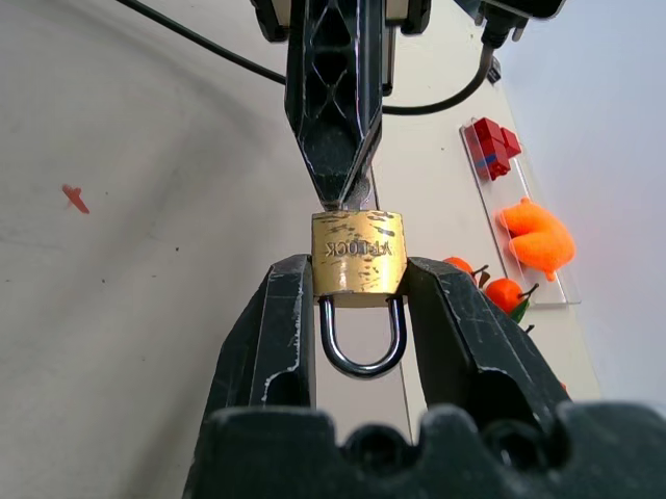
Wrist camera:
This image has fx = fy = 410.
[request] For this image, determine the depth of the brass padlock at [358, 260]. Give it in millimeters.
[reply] Somewhere near 100 mm.
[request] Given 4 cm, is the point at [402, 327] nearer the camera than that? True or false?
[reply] False
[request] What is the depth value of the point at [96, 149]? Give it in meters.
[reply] 0.185 m or so.
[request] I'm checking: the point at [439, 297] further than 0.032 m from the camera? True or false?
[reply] True
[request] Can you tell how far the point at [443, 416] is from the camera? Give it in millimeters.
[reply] Maybe 57 mm.
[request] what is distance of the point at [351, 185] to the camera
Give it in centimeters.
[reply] 11.9 cm.
